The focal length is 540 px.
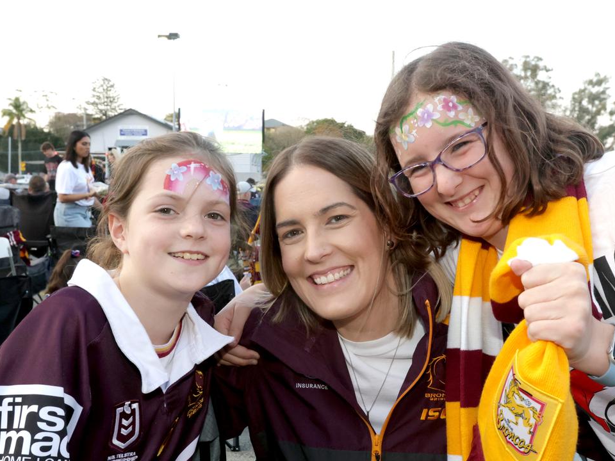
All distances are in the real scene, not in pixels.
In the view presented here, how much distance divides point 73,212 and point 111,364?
535cm

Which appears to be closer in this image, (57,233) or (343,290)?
(343,290)

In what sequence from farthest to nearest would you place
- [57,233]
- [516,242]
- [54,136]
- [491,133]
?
[54,136]
[57,233]
[491,133]
[516,242]

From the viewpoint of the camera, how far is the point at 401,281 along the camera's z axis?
2295mm

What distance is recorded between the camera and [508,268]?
4.62 ft

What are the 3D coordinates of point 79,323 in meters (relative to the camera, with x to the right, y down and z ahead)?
(-0.71, 0.29, 1.70)

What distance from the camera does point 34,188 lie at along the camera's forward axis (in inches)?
376

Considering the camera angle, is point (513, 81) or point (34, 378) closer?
point (34, 378)

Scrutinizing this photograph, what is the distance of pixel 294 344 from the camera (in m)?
2.21

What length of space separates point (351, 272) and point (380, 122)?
60cm

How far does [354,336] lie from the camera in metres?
2.32

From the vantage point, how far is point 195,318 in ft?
7.28

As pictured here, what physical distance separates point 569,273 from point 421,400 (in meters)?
1.01

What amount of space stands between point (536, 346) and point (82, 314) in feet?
4.39

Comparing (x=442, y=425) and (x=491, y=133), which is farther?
(x=442, y=425)

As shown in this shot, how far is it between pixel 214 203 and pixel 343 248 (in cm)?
54

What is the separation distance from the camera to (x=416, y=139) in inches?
72.7

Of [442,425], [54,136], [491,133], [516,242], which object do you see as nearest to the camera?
[516,242]

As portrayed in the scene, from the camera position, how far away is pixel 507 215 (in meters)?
1.79

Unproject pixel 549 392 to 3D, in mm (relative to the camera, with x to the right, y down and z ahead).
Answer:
(568, 379, 1260)

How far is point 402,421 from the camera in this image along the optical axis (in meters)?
2.06

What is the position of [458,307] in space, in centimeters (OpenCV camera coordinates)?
(57, 29, 204)

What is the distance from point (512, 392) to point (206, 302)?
1429mm
